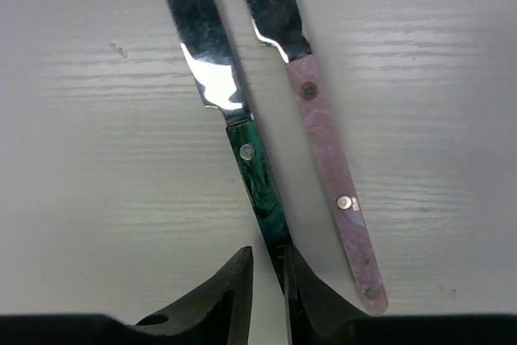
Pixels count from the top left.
Which side would I find the pink handle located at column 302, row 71 on relative to my fingers, left or right? Right.
Looking at the image, is the green-handled knife located at column 205, row 46 situated on the gripper's left or right? Left.
How much farther forward along the approach axis is the pink handle than the fingertips? 4.1 cm.
